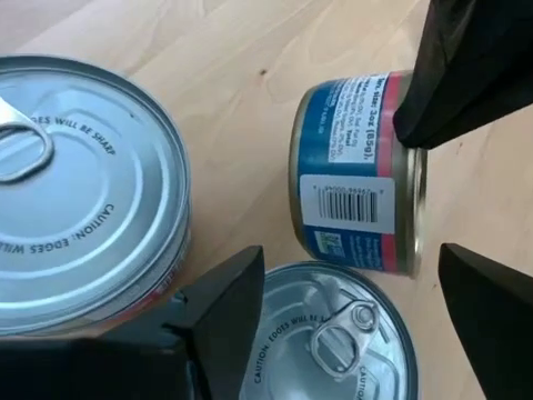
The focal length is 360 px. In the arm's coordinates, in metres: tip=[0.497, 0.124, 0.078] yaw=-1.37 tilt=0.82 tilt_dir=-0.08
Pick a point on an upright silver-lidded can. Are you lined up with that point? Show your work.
Upright silver-lidded can: at (329, 332)
Going straight down, the gripper lands at: (311, 287)
Offset right in the image ~ 0.009 m
Offset up in the image ~ -0.018 m
Image right, in the arm's axes = (cos(yaw), sin(yaw)) = (cos(-1.37), sin(-1.37)) = (0.199, -0.980)
Image up, in the arm's axes = (-sin(yaw), cos(yaw)) = (0.980, 0.199)
Move = offset right * image right + offset up * image up = 0.009 * (0.199, -0.980) + (-0.018) * (0.980, 0.199) = (-0.016, -0.012) m
New position = tip + move = (0.497, 0.124) + (-0.016, -0.012) = (0.481, 0.112) m
Length of the move = sqrt((-0.016)**2 + (-0.012)**2) = 0.02000 m
Lined up (within 0.02 m)? 0.02000 >= 0.02, so no
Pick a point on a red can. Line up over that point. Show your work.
Red can: at (62, 190)
Going straight down, the gripper lands at: (311, 287)
Offset right in the image ~ -0.086 m
Offset up in the image ~ 0.019 m
Image right, in the arm's axes = (cos(yaw), sin(yaw)) = (cos(-1.37), sin(-1.37)) = (0.199, -0.980)
Image up, in the arm's axes = (-sin(yaw), cos(yaw)) = (0.980, 0.199)
Move = offset right * image right + offset up * image up = -0.086 * (0.199, -0.980) + 0.019 * (0.980, 0.199) = (0.002, 0.088) m
New position = tip + move = (0.497, 0.124) + (0.002, 0.088) = (0.499, 0.212) m
Length of the move = sqrt(0.002**2 + 0.088**2) = 0.088 m
Already lined up (within 0.02 m)? 0.088 >= 0.02, so no
